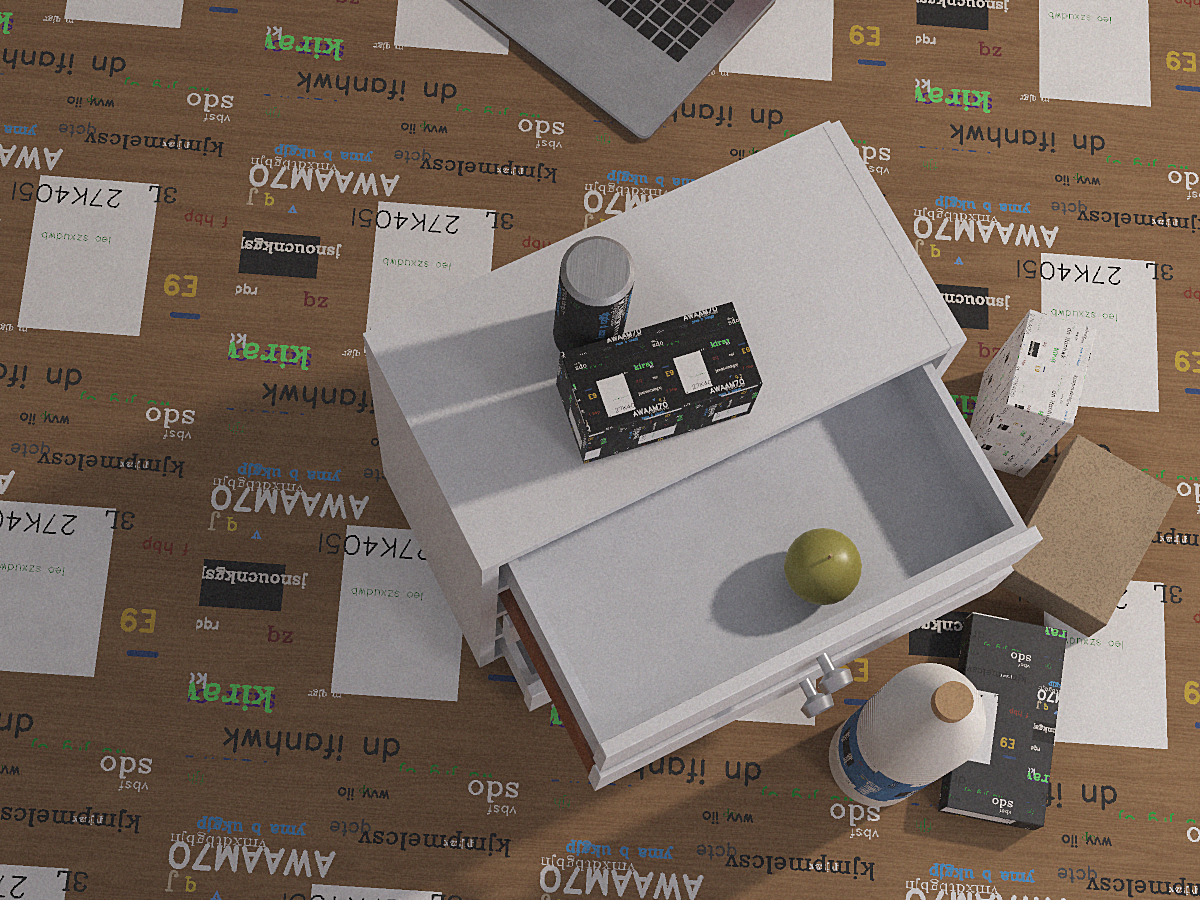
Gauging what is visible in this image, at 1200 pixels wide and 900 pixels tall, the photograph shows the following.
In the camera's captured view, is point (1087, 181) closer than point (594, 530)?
No

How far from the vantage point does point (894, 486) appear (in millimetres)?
1608

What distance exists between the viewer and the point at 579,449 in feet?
4.933

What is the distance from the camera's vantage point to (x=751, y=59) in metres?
2.038

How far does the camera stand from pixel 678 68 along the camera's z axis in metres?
2.017

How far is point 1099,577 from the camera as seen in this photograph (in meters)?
1.842

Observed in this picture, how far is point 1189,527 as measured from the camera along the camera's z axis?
1.921 meters

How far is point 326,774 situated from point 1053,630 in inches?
26.59

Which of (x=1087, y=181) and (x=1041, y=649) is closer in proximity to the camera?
(x=1041, y=649)

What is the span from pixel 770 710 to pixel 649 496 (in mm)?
344

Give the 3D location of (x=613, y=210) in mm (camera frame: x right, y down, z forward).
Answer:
(13, -236, 1980)

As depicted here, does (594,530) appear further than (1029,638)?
No

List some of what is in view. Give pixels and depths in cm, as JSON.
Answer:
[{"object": "bottle", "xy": [907, 735], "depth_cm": 158.7}]

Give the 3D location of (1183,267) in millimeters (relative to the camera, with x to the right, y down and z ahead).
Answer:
(581, -182, 2000)

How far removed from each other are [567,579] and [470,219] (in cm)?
52.5

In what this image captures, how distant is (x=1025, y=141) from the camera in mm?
2030

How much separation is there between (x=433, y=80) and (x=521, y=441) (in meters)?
0.629

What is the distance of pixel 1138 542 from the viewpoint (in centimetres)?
185.4
